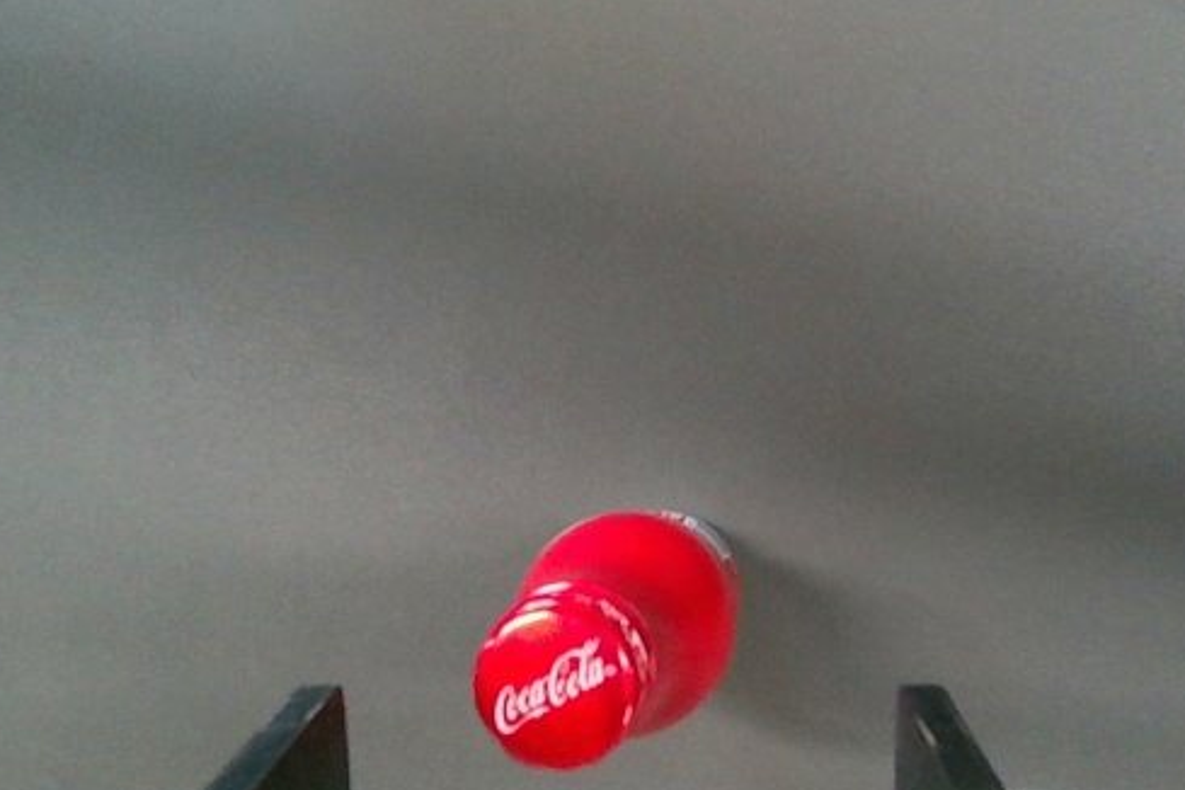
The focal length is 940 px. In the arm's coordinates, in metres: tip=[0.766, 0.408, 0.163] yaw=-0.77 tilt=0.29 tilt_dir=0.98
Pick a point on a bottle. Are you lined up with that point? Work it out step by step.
Bottle: pixel (604, 643)
Where the gripper would land: (611, 702)
Offset right in the picture ≈ 0.000 m
Offset up in the picture ≈ 0.011 m
Picture right, in the arm's axes = (cos(yaw), sin(yaw)) = (cos(-0.77), sin(-0.77)) = (0.718, -0.696)
Picture up, in the arm's axes = (-sin(yaw), cos(yaw)) = (0.696, 0.718)
Move = offset right × picture right + offset up × picture up = 0.000 × (0.718, -0.696) + 0.011 × (0.696, 0.718) = (0.008, 0.008) m
Goal = tip + move = (0.766, 0.408) + (0.008, 0.008) = (0.774, 0.416) m
Distance to move = √(0.008² + 0.008²) = 0.011 m
Lined up (within 0.02 m)? 0.011 < 0.02, so yes
